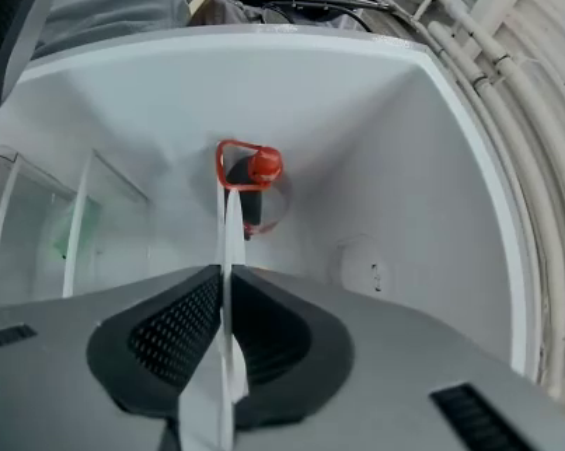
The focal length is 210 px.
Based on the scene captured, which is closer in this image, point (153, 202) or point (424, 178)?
point (424, 178)

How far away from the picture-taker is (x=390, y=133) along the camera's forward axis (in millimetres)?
251

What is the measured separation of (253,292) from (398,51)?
0.863ft

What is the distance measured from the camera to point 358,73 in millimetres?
188

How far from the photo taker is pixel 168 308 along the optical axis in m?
0.066

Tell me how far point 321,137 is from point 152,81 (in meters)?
0.246

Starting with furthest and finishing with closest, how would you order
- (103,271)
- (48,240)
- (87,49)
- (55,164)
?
(103,271), (48,240), (55,164), (87,49)

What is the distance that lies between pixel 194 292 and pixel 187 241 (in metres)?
0.451

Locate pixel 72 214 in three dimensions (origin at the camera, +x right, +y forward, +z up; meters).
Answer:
(-0.445, 0.320, -0.006)

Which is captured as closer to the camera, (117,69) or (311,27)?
(117,69)

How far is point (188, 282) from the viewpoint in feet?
0.300

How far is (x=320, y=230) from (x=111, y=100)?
0.462 m

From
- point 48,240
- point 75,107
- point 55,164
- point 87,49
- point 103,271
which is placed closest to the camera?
point 87,49

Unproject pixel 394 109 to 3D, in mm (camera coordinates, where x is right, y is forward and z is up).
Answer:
(146, 231, 131)

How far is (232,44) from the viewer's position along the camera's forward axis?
0.132 m

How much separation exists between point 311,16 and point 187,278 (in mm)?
723

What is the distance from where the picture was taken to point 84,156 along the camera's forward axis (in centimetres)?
22.4

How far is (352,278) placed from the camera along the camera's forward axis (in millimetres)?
359

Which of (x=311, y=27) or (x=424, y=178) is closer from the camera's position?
(x=311, y=27)

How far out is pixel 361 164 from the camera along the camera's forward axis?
32.4 centimetres

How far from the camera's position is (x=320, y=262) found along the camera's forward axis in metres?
0.493

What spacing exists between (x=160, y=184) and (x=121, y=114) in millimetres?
215

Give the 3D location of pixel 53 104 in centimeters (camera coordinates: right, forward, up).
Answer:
(-24.6, 11.7, 11.9)
